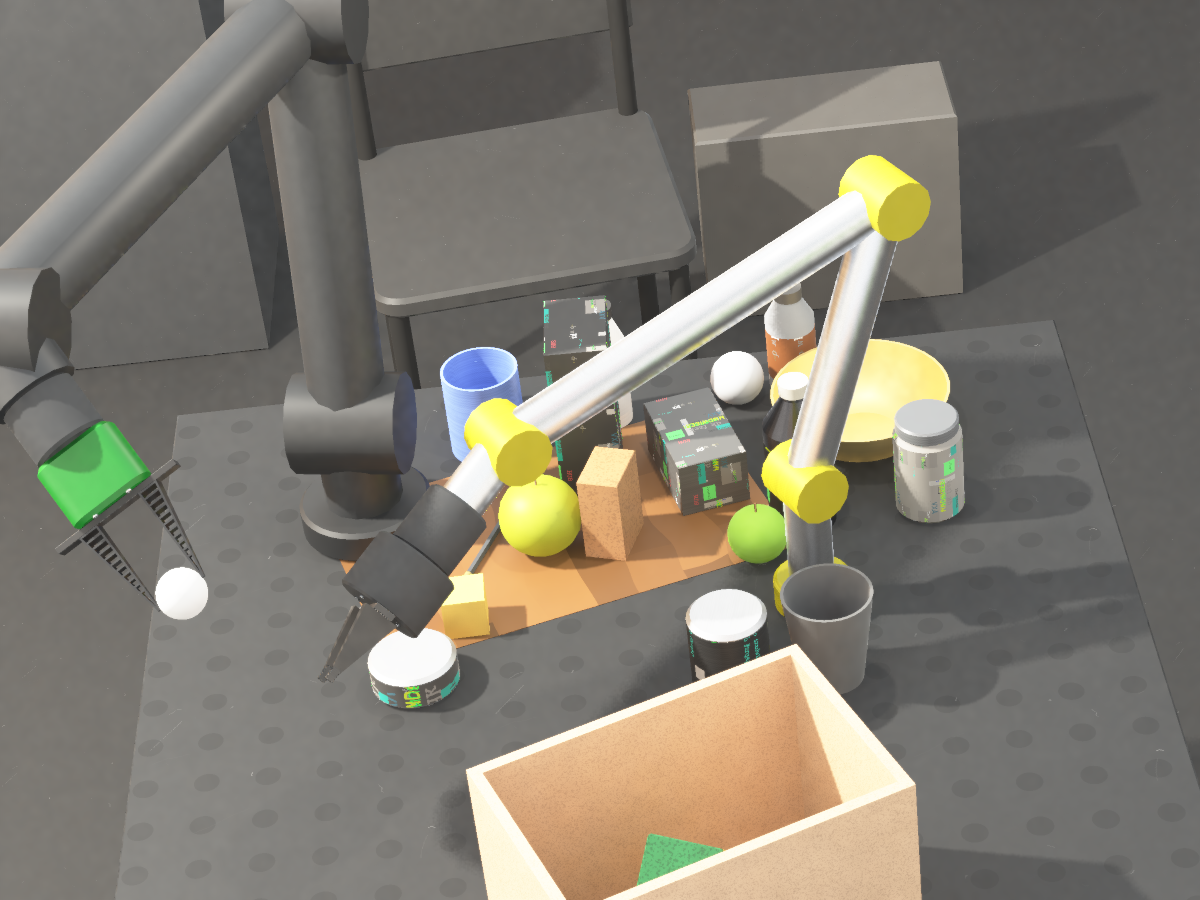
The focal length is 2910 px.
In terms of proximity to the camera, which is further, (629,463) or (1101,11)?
(1101,11)

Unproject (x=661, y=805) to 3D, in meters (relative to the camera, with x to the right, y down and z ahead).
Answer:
(0.052, 0.298, 2.438)

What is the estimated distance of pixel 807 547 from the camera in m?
2.745

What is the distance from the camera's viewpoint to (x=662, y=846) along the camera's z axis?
2.360 meters

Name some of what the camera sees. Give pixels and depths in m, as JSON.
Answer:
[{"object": "cube", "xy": [466, 608], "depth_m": 2.802}, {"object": "ball", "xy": [181, 593], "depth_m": 2.367}]

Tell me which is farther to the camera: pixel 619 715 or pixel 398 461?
pixel 398 461

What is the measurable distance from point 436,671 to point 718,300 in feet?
1.487

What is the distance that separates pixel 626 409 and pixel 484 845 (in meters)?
0.804

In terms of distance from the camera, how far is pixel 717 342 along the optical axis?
14.767ft

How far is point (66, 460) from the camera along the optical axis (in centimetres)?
238.6

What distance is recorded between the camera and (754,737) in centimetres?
244.4

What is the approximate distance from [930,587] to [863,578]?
0.154m

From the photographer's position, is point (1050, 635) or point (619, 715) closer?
point (619, 715)

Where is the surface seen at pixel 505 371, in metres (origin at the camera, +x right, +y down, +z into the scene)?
(-0.100, -0.083, 3.061)

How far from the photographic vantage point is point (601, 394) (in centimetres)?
258.1

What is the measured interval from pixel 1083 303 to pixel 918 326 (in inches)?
10.14

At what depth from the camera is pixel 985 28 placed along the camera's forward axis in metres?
5.231

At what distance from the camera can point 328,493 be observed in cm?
293.8
